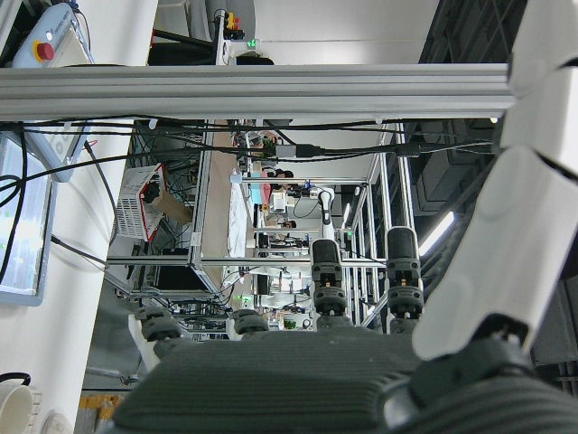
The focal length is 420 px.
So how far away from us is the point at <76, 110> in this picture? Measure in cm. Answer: Maybe 50.4 cm.
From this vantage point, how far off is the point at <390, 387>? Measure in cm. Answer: The camera is 9.8 cm from the point at <390, 387>.
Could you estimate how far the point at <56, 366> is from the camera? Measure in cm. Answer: Around 91.4 cm.
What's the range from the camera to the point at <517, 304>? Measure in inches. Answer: I'd estimate 3.7 in.
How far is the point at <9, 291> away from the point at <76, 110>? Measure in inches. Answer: Just about 16.3 in.
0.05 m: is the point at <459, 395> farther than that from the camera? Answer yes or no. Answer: Yes
